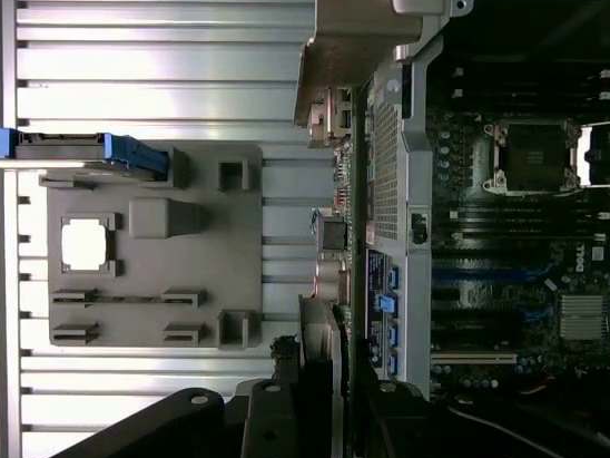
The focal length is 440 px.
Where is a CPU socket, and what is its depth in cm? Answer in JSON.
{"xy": [534, 150], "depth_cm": 43.0}
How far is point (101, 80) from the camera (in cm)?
45.0
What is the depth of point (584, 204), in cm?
43.1
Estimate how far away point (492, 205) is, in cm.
43.2
